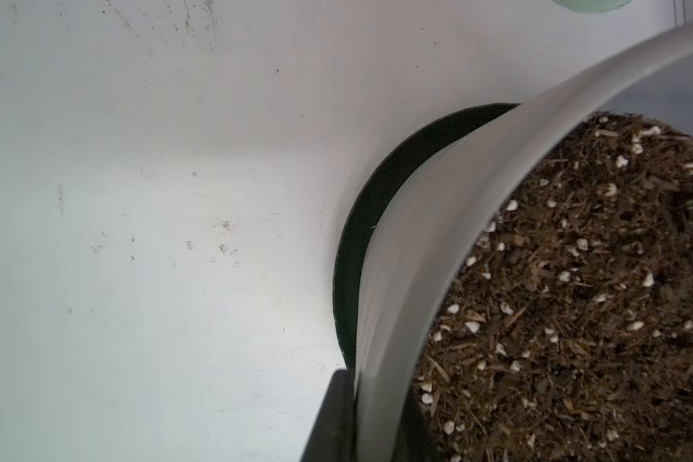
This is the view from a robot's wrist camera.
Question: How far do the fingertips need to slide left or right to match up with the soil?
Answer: Right: 0.103 m.

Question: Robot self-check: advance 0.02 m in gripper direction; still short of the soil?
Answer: Yes.

